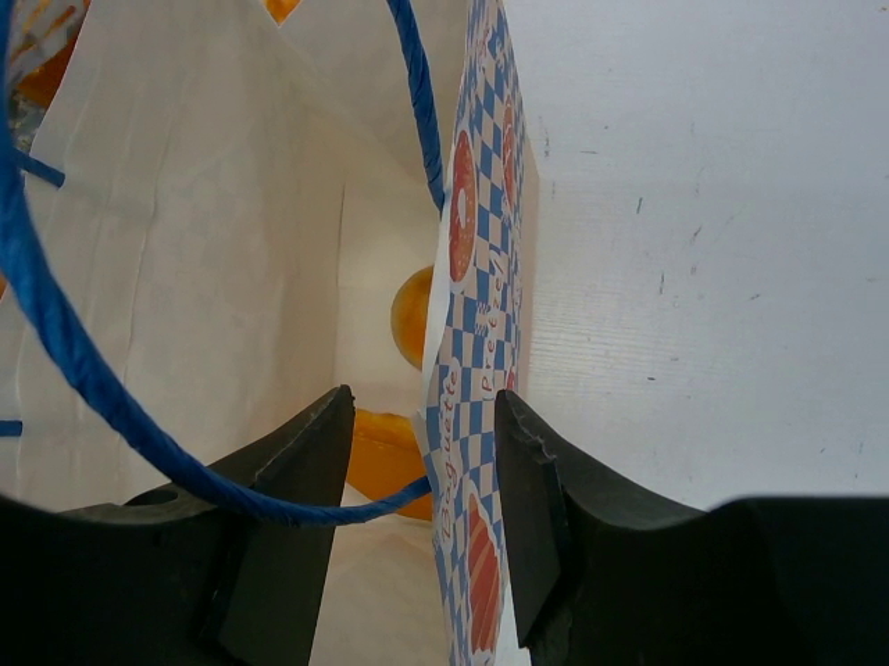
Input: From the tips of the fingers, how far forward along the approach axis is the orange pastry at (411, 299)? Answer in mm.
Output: The orange pastry at (411, 299) is 179 mm ahead.
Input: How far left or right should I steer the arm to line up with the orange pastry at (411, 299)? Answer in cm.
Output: About 1.8 cm left, I think.
